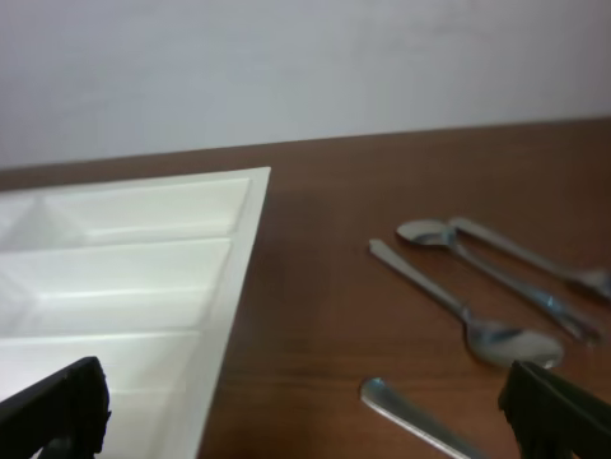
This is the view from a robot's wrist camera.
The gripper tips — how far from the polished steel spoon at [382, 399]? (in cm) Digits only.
19.0
